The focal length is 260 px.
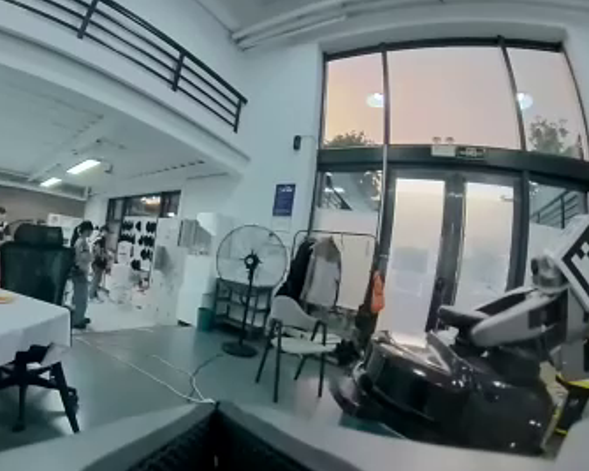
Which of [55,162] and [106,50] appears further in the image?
[55,162]

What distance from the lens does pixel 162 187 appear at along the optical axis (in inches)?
189.04

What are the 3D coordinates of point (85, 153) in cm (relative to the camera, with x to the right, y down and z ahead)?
(-342.7, -156.0, 358.7)

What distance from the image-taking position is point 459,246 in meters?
3.08

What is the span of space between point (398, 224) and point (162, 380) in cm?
312.3

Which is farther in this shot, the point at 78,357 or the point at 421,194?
the point at 421,194

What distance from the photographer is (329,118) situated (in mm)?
4001

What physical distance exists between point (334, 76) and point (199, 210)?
3.08 meters

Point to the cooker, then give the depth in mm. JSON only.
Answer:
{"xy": [443, 389], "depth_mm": 213}

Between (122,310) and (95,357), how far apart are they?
2265 millimetres

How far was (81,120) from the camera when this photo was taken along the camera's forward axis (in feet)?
8.72

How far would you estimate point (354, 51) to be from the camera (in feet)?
13.06

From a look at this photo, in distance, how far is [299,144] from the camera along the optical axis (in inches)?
147.02

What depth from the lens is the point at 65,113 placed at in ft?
7.98

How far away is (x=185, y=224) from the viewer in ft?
12.46

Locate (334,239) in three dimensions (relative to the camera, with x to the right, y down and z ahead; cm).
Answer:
(50.8, 5.1, 344.9)

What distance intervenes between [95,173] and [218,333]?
12.478ft

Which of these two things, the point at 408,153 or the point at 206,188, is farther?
the point at 206,188
